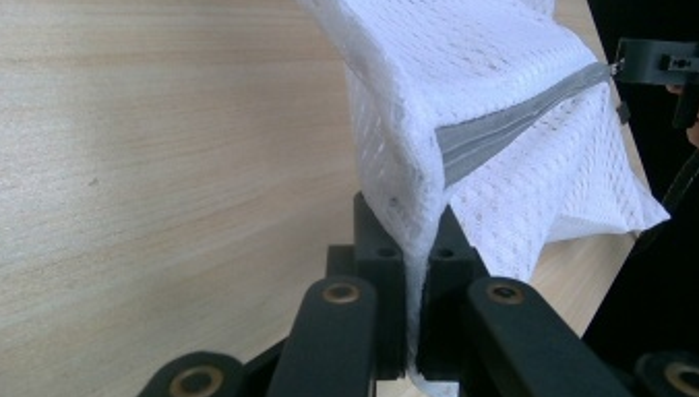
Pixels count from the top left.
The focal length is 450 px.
Where along the depth axis is the surface at (211, 92), counting from the camera, in inches? Answer in a sentence.

It's about 5.4 inches away.

Need depth of the surface at (470, 290) from the camera. Report lengths in inches. Tell me briefly.

Around 2.8 inches.

How much distance separates the camera from the surface at (116, 278), in inches? Tell me briefly.

4.3 inches, roughly.

Given 3 inches, is the surface at (23, 104) nearer the camera than that?

no

At what distance from the camera does the surface at (604, 255) appear, in inches? Answer in a sentence.

It's roughly 15.1 inches from the lens.

How far into the scene is the surface at (56, 63), counting from the camera, in inches? Answer in a sentence.

That's 4.2 inches.

